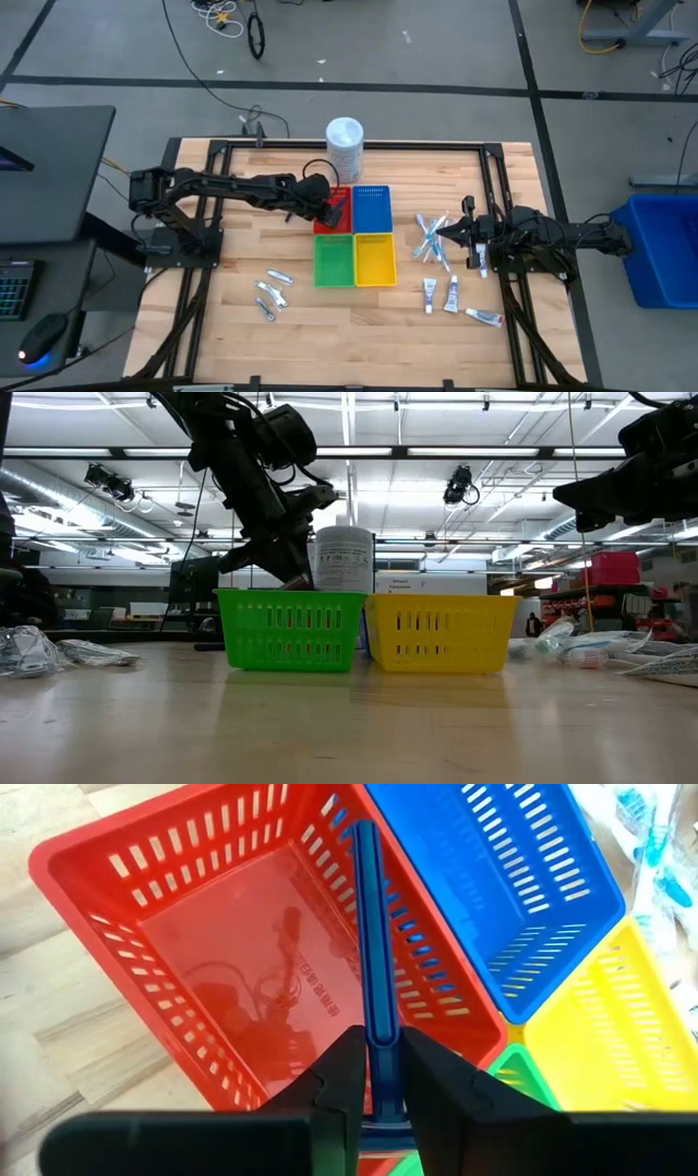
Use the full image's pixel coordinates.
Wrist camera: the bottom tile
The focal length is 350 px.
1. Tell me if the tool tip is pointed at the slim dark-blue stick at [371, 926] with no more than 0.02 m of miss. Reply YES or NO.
NO.
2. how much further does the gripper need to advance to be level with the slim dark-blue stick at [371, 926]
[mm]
The slim dark-blue stick at [371, 926] is 7 mm ahead.
